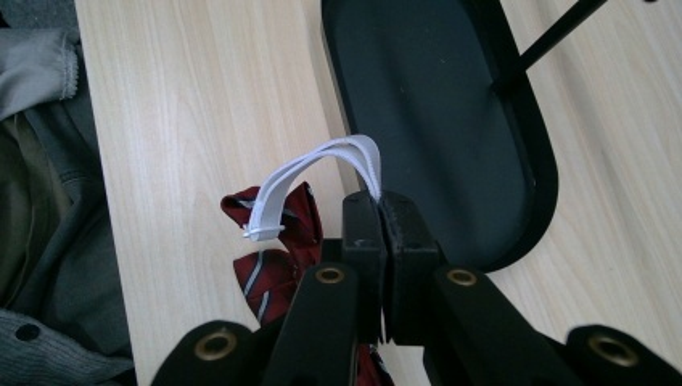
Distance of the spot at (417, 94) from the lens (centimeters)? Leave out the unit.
30.9

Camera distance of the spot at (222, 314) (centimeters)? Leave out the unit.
26.4

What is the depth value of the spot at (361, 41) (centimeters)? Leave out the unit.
31.3

